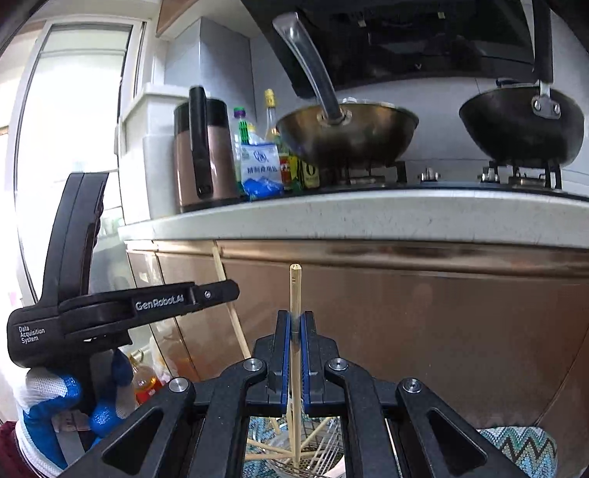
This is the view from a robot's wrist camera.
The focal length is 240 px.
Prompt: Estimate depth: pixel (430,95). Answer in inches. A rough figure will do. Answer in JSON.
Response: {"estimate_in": 23}

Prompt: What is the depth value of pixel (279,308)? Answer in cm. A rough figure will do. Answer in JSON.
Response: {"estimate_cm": 33}

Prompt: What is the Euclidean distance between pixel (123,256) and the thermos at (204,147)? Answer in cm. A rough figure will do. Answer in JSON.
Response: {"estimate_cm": 77}

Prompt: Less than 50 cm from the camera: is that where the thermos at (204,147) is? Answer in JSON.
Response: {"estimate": true}

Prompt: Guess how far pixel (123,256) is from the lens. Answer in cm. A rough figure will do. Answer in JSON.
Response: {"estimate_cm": 85}

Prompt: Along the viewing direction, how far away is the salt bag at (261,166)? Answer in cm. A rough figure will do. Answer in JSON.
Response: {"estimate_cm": 59}

